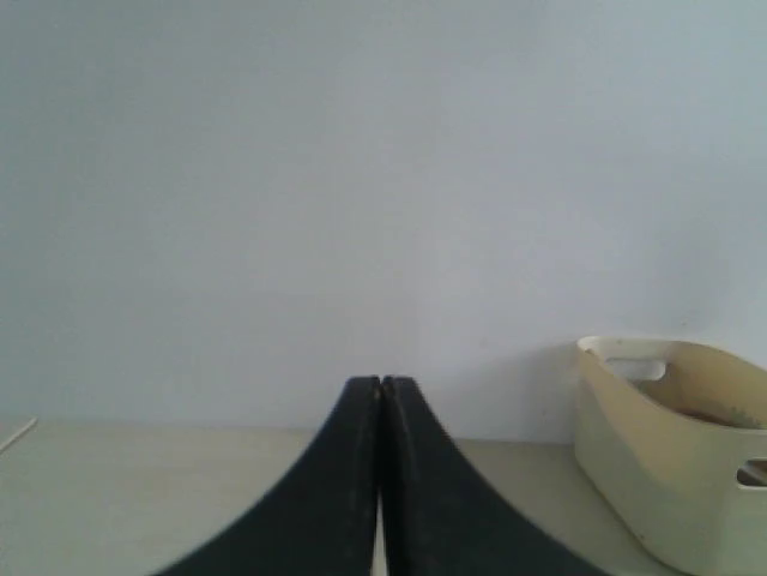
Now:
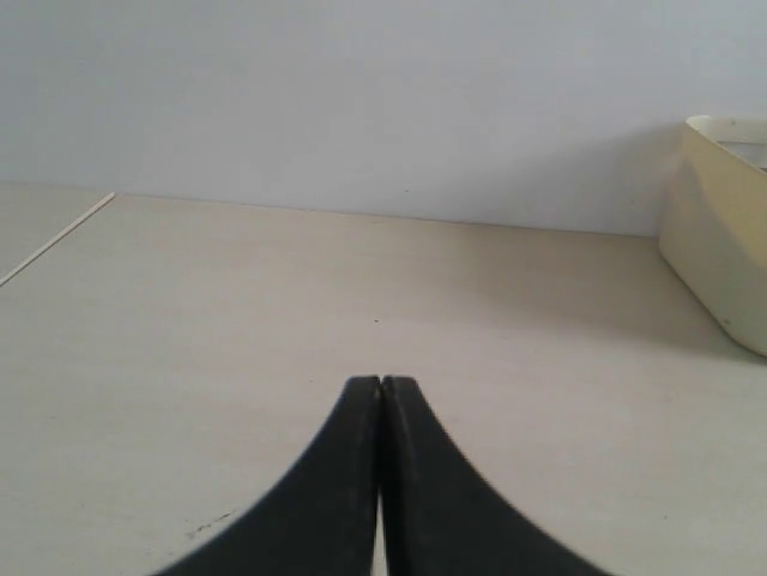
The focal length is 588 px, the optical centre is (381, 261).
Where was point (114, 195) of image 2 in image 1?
[36, 420]
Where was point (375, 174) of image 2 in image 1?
[305, 391]
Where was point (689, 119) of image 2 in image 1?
[581, 340]
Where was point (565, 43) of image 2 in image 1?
[469, 277]
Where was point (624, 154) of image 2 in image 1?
[532, 369]
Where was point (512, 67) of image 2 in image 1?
[426, 296]
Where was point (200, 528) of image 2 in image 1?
out of view
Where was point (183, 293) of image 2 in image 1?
[100, 535]
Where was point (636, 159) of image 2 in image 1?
[543, 373]
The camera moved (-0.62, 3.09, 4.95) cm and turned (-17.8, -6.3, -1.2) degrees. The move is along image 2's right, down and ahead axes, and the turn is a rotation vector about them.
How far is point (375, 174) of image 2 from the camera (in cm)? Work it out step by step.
In image 1: (305, 391)
Lens distortion: small
With the camera's turn undone = (305, 391) rotated by (17.8, 6.3, 1.2) degrees = (371, 205)
Parallax in y = 205 - 174 = 31 px
Pixels from centre = 205 - 261 = -56 px
Depth = (focal length × move down - pixels from centre × move ahead) / parallax = (588 × 3.09 - (-56) × 4.95) / 31 = (1816.92 - (-277.2)) / 31 = 2094.12 / 31 = 67.6 cm
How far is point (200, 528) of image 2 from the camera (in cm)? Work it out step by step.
In image 1: out of view, so can't triangulate
Depth by eye ≈ 32.3 cm
